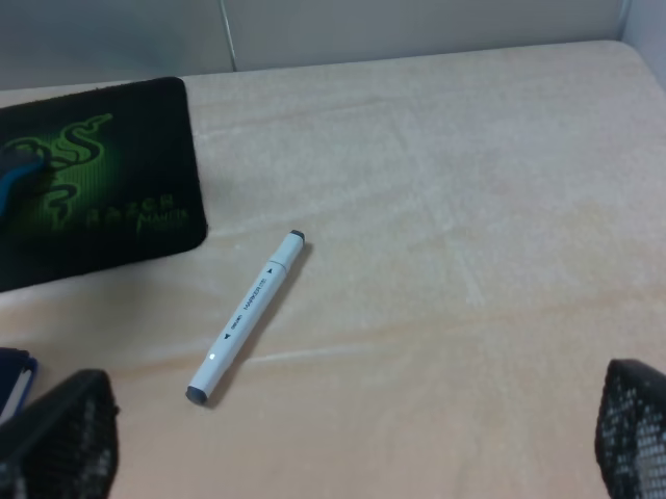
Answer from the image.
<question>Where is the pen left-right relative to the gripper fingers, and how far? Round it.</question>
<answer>left 7 centimeters</answer>
